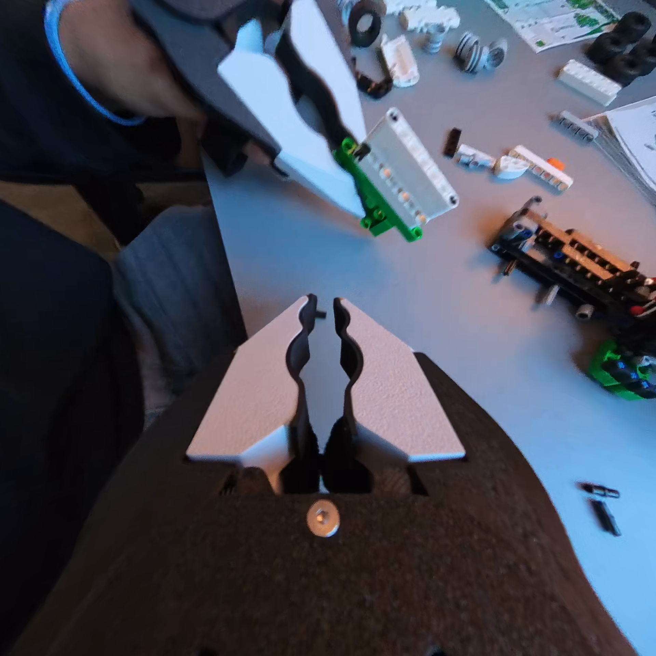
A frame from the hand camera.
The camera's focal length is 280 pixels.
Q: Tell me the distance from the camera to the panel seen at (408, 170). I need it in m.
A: 0.138
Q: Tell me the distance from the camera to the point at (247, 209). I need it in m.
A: 0.200
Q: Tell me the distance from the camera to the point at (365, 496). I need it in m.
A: 0.053
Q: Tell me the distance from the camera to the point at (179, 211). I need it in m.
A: 0.339
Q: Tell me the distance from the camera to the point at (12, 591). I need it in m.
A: 0.135
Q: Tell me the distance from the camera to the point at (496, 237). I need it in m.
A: 0.202
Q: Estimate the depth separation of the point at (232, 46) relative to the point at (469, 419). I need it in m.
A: 0.054
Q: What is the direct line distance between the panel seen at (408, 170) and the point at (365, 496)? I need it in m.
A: 0.144
